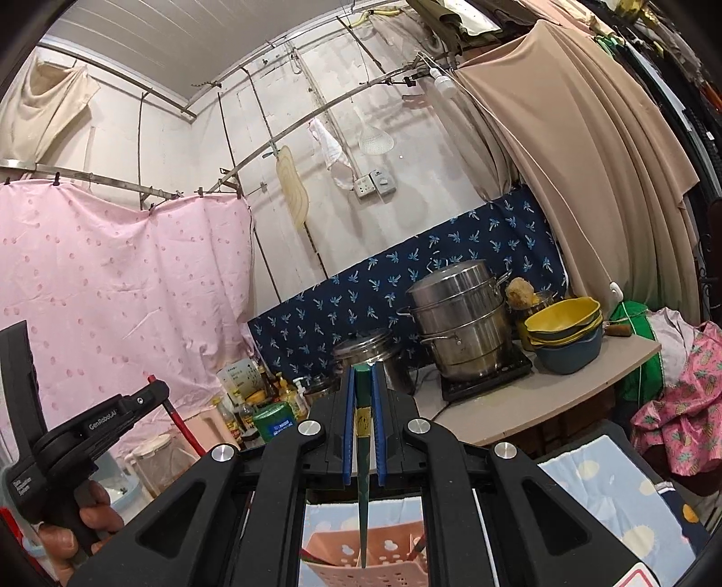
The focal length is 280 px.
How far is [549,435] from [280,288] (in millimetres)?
1311

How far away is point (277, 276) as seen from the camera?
4.527 feet

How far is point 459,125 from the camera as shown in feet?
3.238

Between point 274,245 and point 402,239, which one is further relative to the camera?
point 274,245

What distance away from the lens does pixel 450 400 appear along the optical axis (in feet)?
2.493

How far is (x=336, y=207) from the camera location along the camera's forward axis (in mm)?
1277

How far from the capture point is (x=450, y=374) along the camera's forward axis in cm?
79.3

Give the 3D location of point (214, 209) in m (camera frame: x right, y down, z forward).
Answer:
(-0.728, -0.459, 1.179)

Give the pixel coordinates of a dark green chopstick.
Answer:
(363, 487)

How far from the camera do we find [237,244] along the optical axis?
1282 millimetres

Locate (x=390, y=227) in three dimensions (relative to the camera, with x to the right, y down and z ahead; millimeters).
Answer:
(124, -343, 1229)

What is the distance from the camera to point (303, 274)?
1.344m

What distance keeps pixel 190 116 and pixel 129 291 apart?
1550 millimetres

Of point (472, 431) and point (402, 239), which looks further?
point (402, 239)

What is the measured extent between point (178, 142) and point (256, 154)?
2.529ft

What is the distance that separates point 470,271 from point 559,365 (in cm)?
36.0

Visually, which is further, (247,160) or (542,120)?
(247,160)

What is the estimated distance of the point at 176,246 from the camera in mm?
1009
